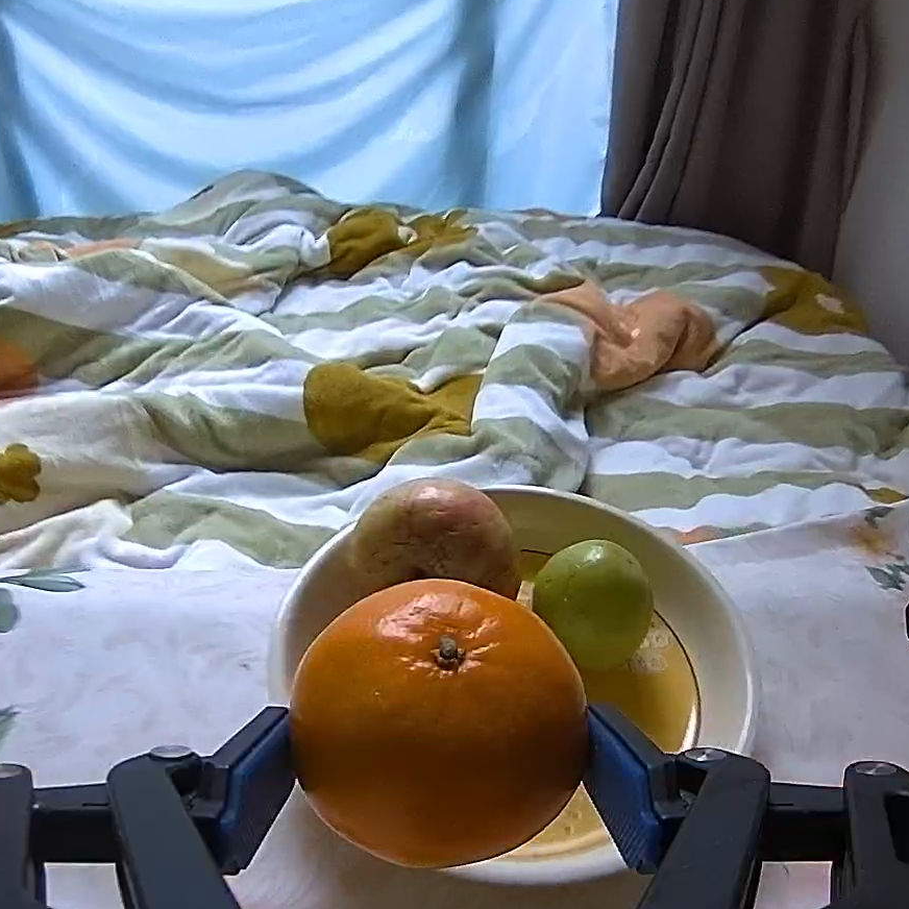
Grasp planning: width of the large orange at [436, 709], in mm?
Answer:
49 millimeters
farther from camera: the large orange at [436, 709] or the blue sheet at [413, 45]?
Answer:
the blue sheet
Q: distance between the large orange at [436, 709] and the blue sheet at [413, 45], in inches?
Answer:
55.9 inches
